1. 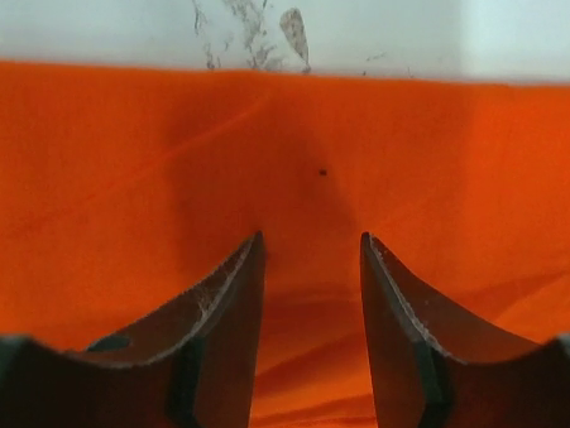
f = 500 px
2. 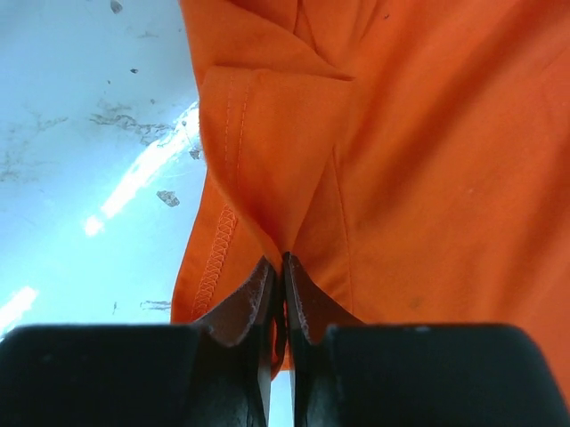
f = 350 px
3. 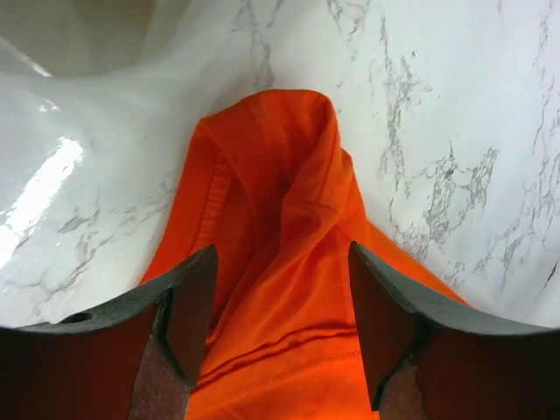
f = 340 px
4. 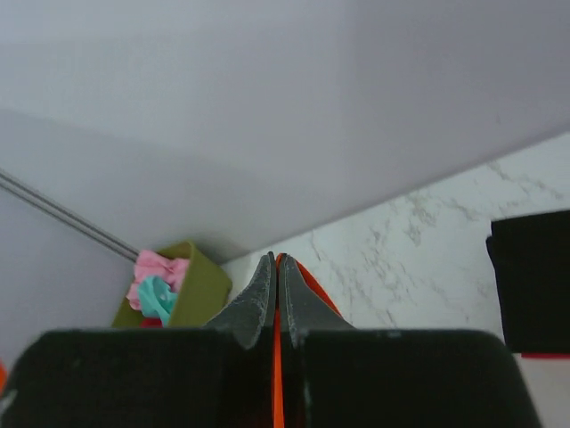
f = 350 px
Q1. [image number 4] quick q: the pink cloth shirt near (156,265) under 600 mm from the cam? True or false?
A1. False

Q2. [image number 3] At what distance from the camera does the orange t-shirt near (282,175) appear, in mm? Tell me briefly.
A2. Estimated at 182 mm.

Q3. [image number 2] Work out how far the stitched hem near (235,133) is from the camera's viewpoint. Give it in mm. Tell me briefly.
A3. It's roughly 145 mm from the lens.

